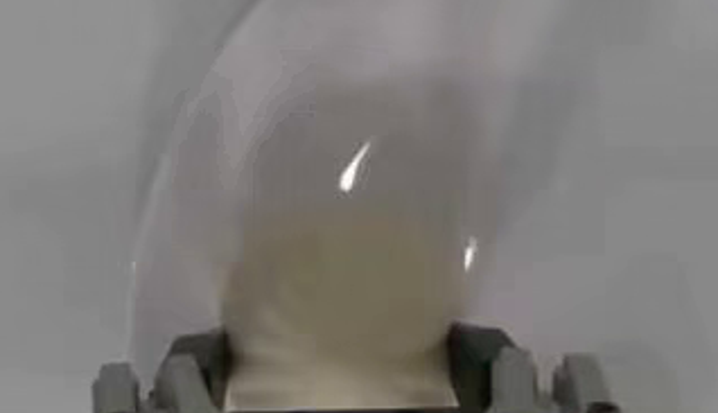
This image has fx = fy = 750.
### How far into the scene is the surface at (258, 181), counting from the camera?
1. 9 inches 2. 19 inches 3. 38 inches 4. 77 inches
1

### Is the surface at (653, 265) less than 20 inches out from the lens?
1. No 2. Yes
2

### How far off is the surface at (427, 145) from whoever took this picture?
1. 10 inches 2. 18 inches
1

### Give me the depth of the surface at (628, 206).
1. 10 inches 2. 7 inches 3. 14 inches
1

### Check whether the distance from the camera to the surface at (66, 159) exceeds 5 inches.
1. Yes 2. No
1

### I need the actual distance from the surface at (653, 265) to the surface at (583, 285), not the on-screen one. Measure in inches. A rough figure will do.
1 inch

